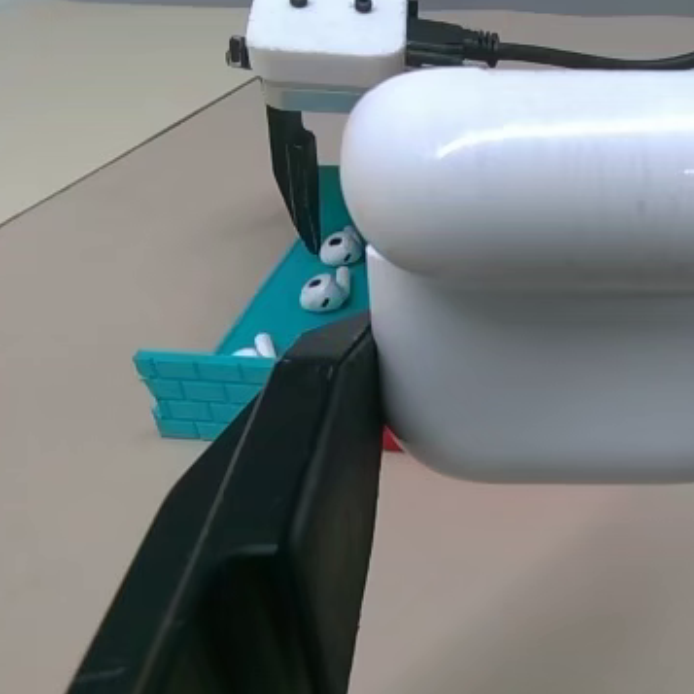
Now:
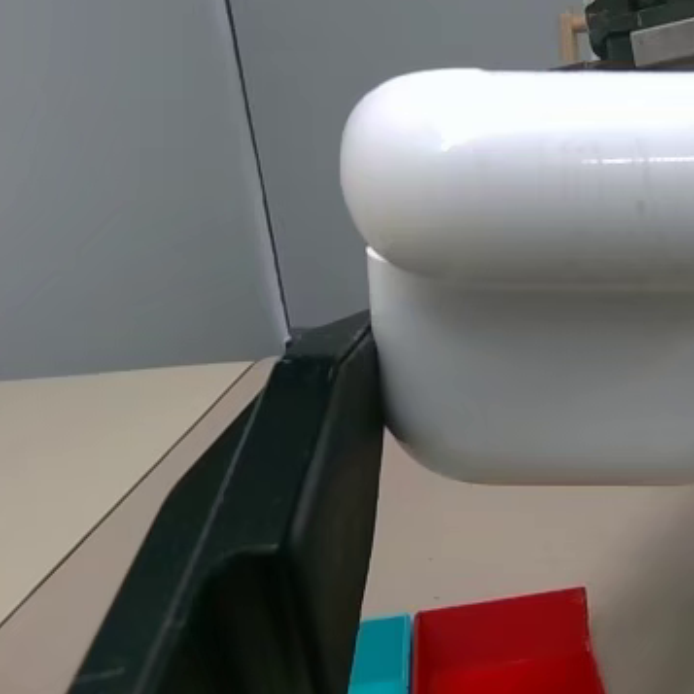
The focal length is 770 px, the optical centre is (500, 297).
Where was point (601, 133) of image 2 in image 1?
moved
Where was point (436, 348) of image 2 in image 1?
moved
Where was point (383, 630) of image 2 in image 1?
hidden
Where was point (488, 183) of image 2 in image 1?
moved
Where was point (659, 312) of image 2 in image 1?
moved
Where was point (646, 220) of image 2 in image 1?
moved
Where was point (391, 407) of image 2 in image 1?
on the gripper
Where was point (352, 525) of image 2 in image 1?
on the gripper
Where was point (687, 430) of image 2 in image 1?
moved
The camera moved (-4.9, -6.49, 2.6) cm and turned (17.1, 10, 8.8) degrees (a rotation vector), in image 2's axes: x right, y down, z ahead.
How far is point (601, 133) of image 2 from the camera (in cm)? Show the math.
Match in image 1: it moved, so can't triangulate
Estimated depth ≈ 7.1 cm
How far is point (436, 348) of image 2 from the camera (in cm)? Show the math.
Match in image 1: it moved, so can't triangulate
Estimated depth ≈ 8.5 cm
